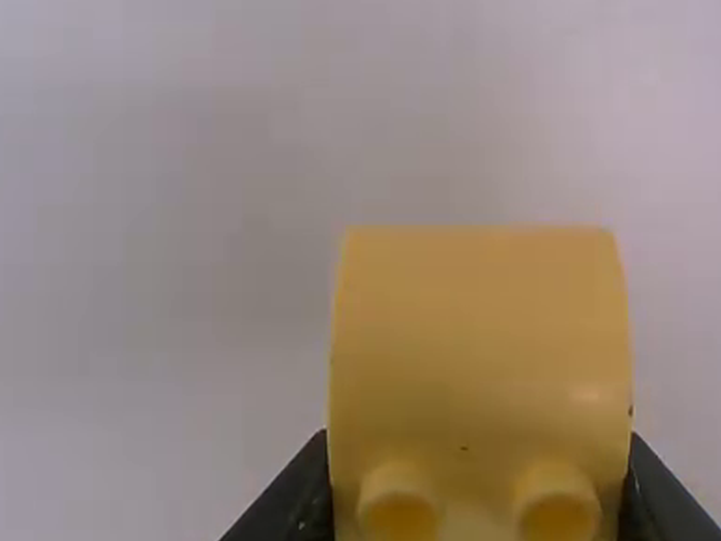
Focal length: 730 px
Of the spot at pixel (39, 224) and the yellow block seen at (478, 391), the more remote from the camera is the spot at pixel (39, 224).
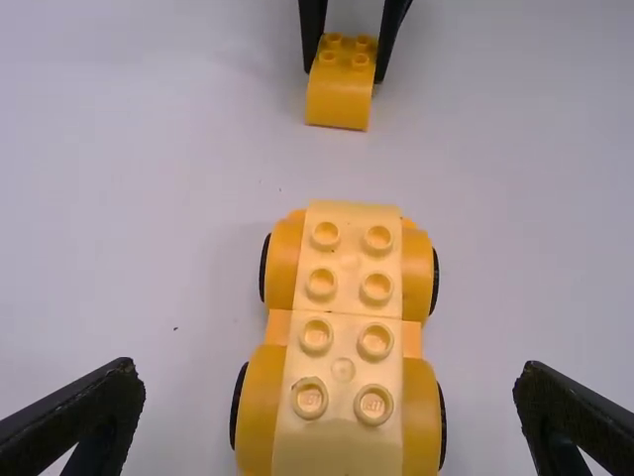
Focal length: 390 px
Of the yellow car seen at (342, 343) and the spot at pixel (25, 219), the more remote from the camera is the spot at pixel (25, 219).
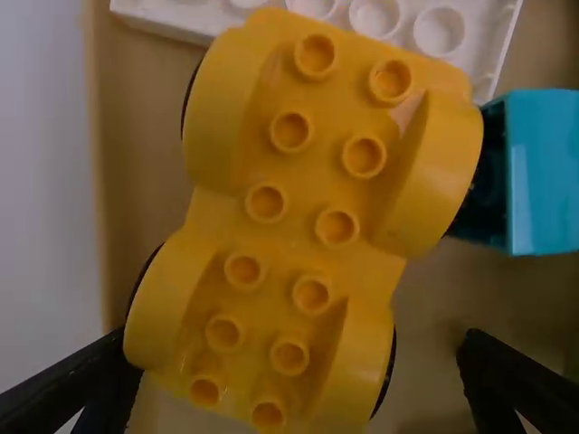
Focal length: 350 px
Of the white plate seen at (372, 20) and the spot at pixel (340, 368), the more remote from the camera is the white plate seen at (372, 20).
